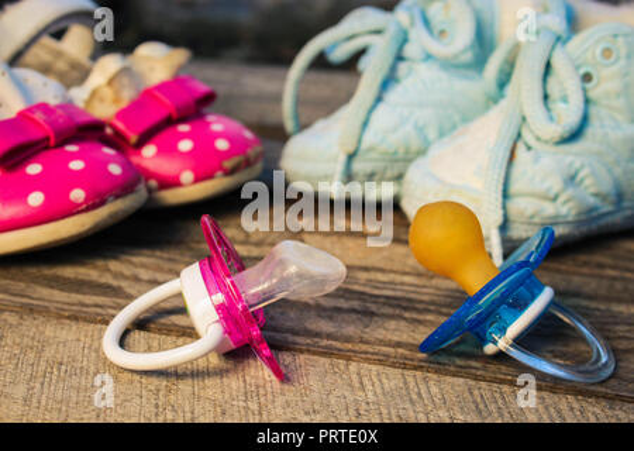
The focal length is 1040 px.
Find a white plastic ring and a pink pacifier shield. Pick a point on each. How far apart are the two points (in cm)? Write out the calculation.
White plastic ring: pixel (162, 355), depth ≈ 24.1 cm
Pink pacifier shield: pixel (233, 296), depth ≈ 24.7 cm
Offset in the image plane ≈ 2.1 cm
Depth offset = 24.7 − 24.1 = 0.6 cm
Straight-line distance = √(offset in the image plane² + depth offset²) = √(2.1² + 0.6²) = 2.2 cm
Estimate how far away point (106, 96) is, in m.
0.34
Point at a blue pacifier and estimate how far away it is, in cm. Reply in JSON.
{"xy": [498, 292], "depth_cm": 23.6}
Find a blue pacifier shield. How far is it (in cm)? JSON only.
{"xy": [493, 293], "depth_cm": 23.6}
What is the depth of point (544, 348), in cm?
26.8
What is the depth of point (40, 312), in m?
0.27
